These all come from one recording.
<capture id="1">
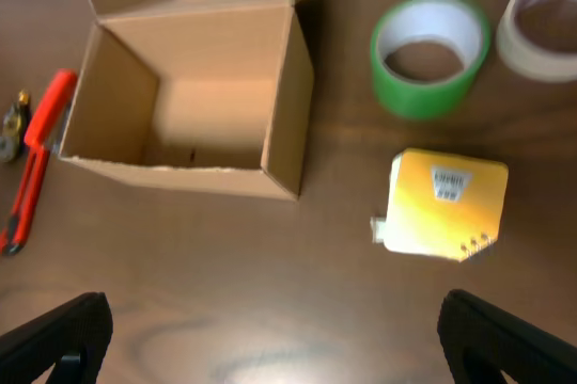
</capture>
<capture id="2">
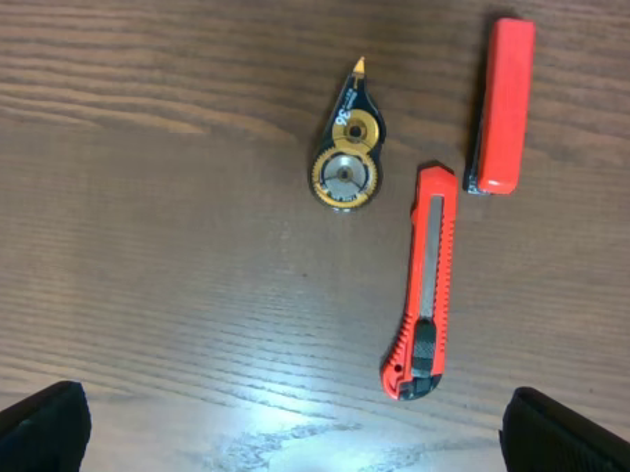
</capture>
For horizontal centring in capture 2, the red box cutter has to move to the left.
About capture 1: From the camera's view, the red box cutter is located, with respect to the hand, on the left.
